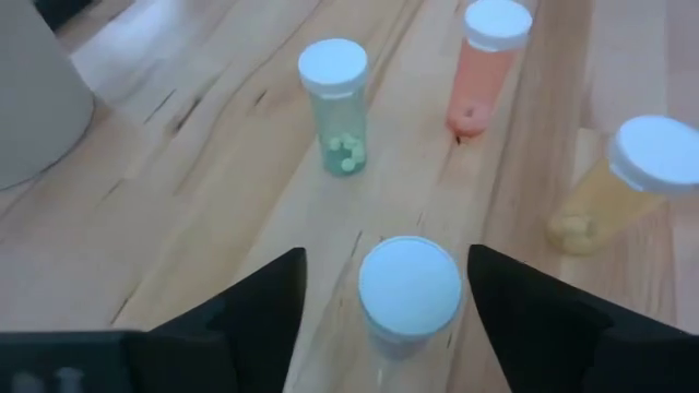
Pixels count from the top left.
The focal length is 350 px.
- the green-tinted bottle at pixel <335, 104> distance to camera: 0.136 metres
- extra camera distance the point at <188, 250> compared to the point at <317, 48>: 0.029 metres
- the point at <196, 289> depth from viewpoint: 0.155 metres
- the point at <405, 343> distance from viewpoint: 0.089 metres
- d_depth(the point at <548, 168>, the point at <637, 177>): 0.072 metres
- range to the point at <362, 127>: 0.160 metres
- real distance the green-tinted bottle at pixel <335, 104> to the point at <196, 289>: 0.101 metres
